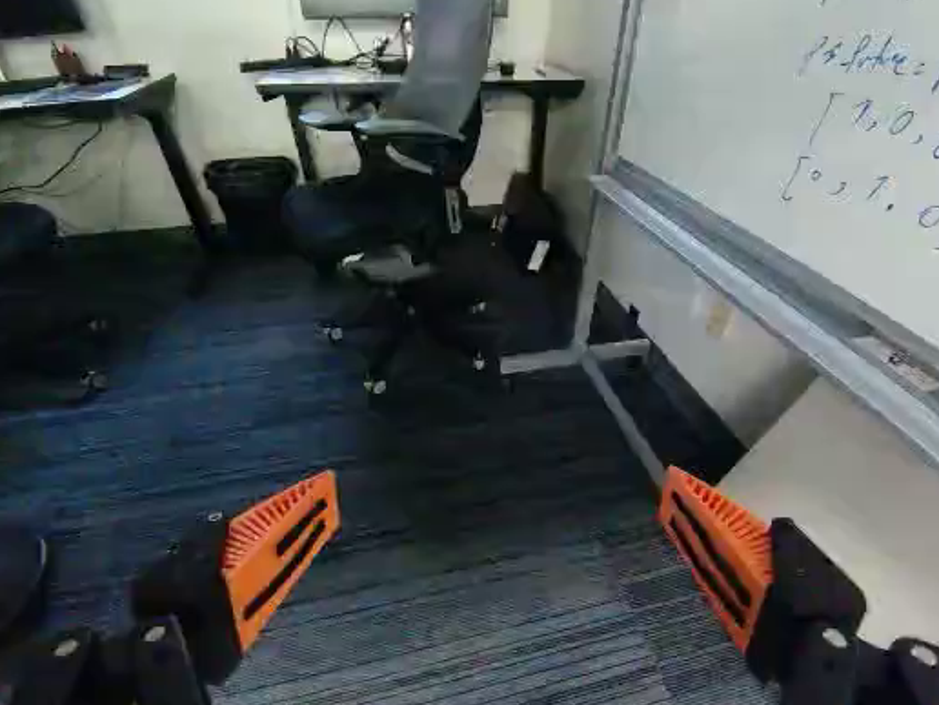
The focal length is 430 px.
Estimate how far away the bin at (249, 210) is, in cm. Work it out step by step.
Physical span ≈ 43.4 cm
Edge pixels: (249, 157), (249, 252)
Span in the image = 252 - 157 = 95 px
Depth = focal length × physical span / span in the image = 430 × 43.4 / 95 = 196.4 cm
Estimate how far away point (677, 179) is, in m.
0.83
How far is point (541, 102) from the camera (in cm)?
215.1
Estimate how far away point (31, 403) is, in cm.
137.2
